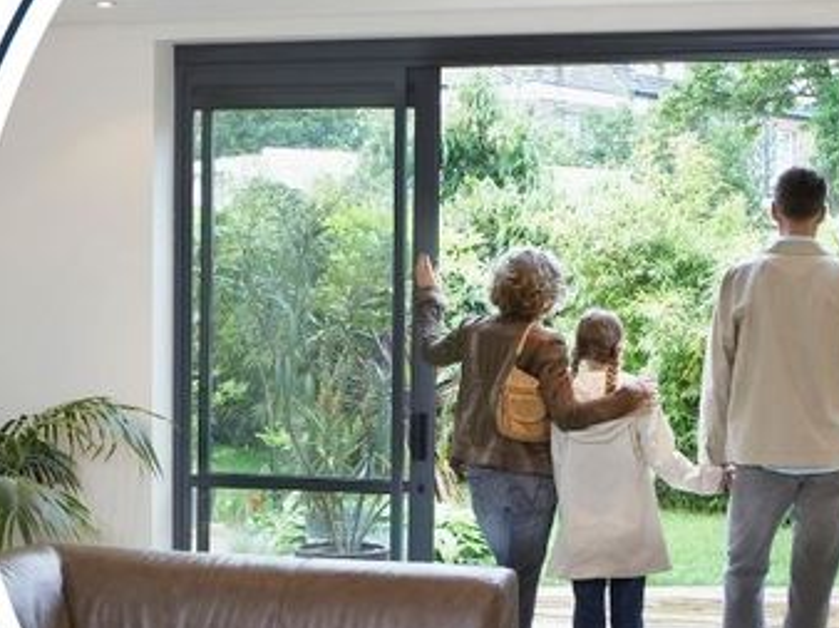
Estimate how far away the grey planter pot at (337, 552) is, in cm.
612.9
